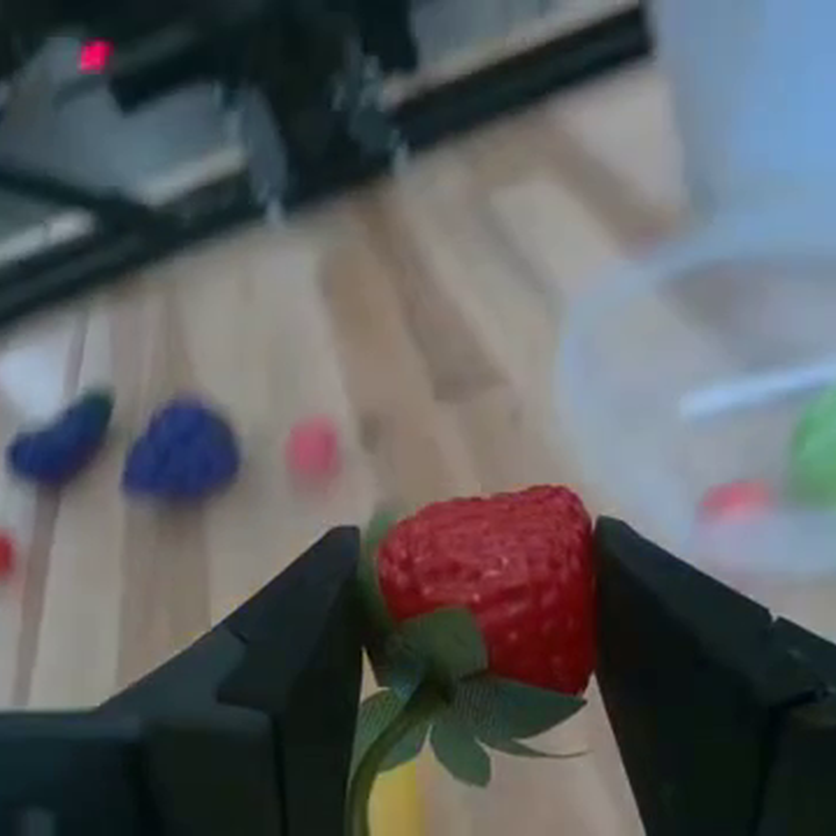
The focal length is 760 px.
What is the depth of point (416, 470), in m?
0.364
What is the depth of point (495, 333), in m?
0.419
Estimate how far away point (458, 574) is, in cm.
9.0
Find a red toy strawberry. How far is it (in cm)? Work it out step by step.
Position in the image: (477, 572)
Edge pixels: (374, 656), (592, 668)
Size in pixels = √((592 - 374)² + (668 - 656)²) = 218 px
Physical size ≈ 2.7 cm
Depth = focal length · physical size / size in pixels = 760 · 2.7 / 218 = 9.4 cm
